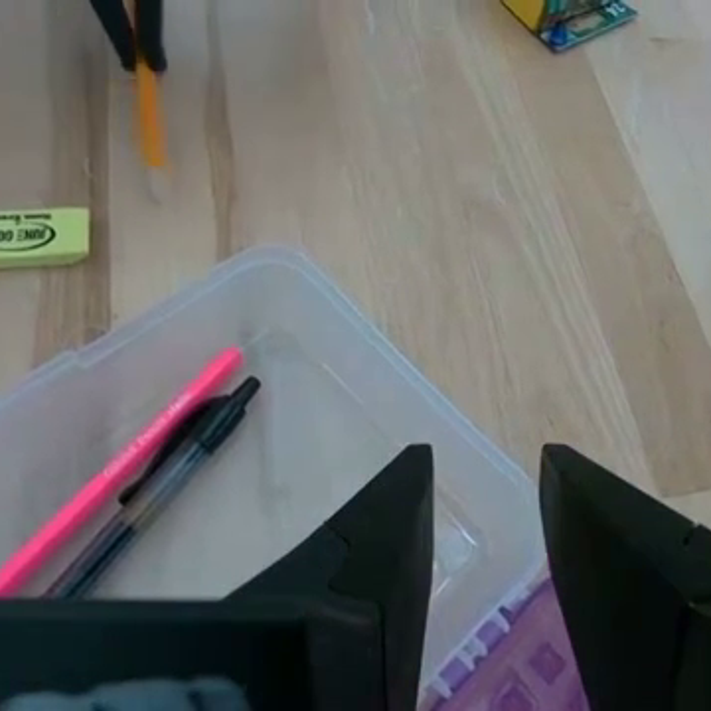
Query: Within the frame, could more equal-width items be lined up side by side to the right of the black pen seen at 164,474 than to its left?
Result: yes
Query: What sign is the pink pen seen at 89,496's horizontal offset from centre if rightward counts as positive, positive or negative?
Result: negative
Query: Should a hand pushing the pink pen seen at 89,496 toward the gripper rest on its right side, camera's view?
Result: no
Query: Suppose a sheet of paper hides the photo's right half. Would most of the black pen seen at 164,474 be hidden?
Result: no
